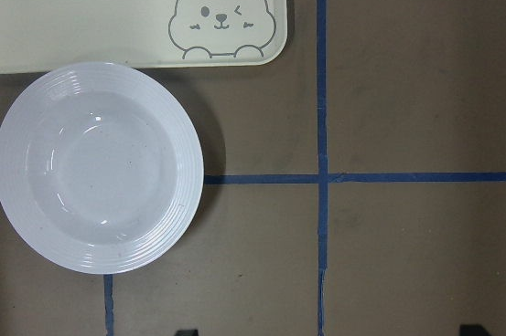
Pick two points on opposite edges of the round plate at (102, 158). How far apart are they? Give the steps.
Real size: about 22.1 cm
Edge pixels: (101, 63), (101, 273)
Apparent size = 273 - 63 = 210 px
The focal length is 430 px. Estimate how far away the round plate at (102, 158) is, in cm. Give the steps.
Depth = focal length * real size / apparent size = 430 * 22.1 / 210 = 45.3 cm
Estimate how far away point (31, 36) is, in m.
0.466
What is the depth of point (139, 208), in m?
0.474
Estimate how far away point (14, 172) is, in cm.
45.2
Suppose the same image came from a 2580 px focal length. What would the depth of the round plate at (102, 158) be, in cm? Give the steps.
Depth = focal length * real size / apparent size = 2580 * 22.1 / 210 = 271.5 cm
